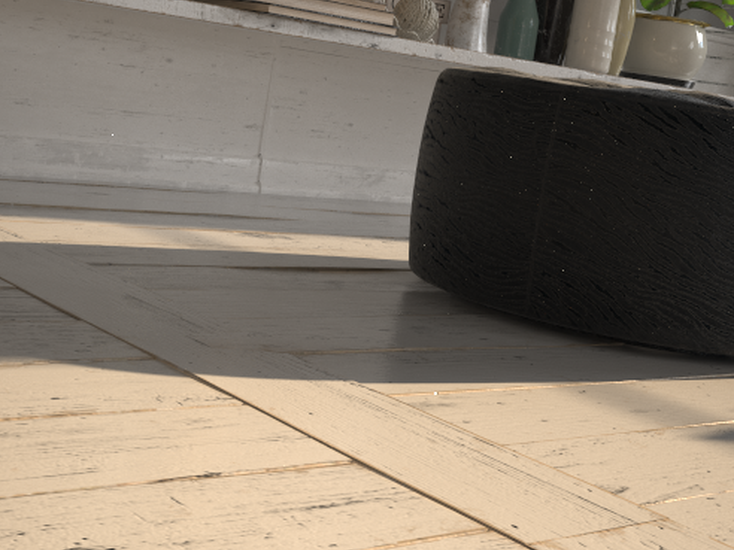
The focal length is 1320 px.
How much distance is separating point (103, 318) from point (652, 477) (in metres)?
0.63

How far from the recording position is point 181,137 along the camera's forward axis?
9.37 feet

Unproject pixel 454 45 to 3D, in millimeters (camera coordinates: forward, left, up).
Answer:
(3061, -205, 539)

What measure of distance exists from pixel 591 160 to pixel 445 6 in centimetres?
149

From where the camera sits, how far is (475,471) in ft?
3.61

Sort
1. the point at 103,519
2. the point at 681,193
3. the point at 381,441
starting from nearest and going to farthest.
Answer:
the point at 103,519
the point at 381,441
the point at 681,193

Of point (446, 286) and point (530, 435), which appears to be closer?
point (530, 435)

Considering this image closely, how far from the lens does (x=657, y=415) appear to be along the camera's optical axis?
4.63 feet

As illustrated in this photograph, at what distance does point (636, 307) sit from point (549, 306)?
11 centimetres

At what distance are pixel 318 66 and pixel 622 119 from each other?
1.46 m

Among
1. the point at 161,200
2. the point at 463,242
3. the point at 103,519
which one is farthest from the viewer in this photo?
the point at 161,200

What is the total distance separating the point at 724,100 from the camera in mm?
1844

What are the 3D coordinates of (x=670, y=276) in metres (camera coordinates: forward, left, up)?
(1.70, -0.39, 0.00)

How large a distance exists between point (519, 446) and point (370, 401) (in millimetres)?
155

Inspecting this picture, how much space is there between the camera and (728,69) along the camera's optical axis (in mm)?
4055

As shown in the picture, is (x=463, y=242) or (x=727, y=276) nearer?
(x=727, y=276)

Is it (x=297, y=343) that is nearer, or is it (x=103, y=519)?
(x=103, y=519)

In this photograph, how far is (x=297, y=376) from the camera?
1332 millimetres

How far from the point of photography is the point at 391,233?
2.61m

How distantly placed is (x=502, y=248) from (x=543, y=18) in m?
1.64

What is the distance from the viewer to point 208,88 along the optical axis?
2.87 meters

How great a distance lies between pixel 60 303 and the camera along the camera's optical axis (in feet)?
4.95

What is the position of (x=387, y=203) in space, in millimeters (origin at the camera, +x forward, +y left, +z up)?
(3196, -49, 174)
